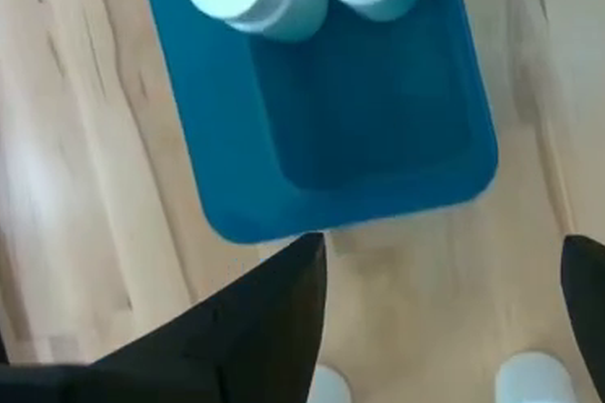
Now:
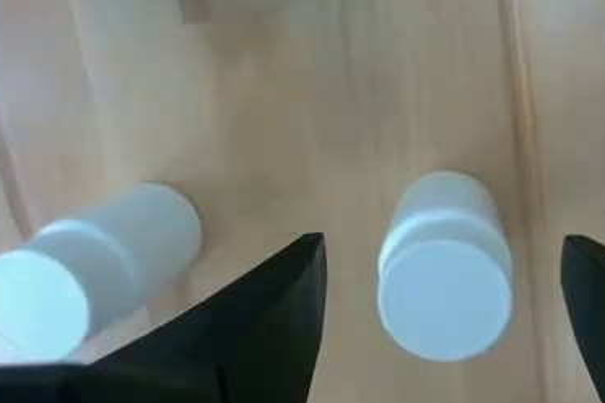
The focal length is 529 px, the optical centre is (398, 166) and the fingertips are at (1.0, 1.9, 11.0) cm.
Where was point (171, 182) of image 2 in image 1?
[329, 364]
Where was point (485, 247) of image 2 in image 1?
out of view
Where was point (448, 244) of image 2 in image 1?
out of view
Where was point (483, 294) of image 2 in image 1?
out of view
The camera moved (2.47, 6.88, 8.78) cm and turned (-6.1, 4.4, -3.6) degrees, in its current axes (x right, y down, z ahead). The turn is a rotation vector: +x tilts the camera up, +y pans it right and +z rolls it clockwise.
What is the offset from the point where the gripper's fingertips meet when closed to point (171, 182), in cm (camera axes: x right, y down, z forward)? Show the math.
In image 1: (329, 364)
Lens distortion: small
Without the rotation = (329, 364) rotated by (6.1, -4.4, 3.6) degrees = (280, 298)
Shift in y = 298 - 182 = 116 px
Pixels from centre = 298 - 166 = 132 px
Depth = (focal length * move down - pixels from centre * move ahead) / shift = (529 * 6.88 - 132 * 8.78) / 116 = (3639.52 - 1158.96) / 116 = 2480.56 / 116 = 21.4 cm
Right of the camera = (x - centre x) * depth / focal length = (171 - 398) * 21.4 / 529 = -9.2 cm
Down from the camera = (y - centre y) * depth / focal length = (182 - 166) * 21.4 / 529 = 0.6 cm
Offset = (right, down, depth) - fingertips = (-9.2, 0.6, 21.4) - (1.0, 1.9, 11.0) = (-10.2, -1.3, 10.4) cm
Between the fingers? no
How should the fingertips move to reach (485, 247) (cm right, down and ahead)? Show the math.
In image 1: out of view, so can't triangulate
Depth: about 14.0 cm
Right of the camera = (x - centre x) * depth / focal length = (485 - 398) * 14.0 / 529 = 2.3 cm
Down from the camera = (y - centre y) * depth / focal length = (247 - 166) * 14.0 / 529 = 2.1 cm
Offset = (right, down, depth) - fingertips = (2.3, 2.1, 14.0) - (1.0, 1.9, 11.0) = (1.3, 0.2, 3.0) cm
Between the fingers? no
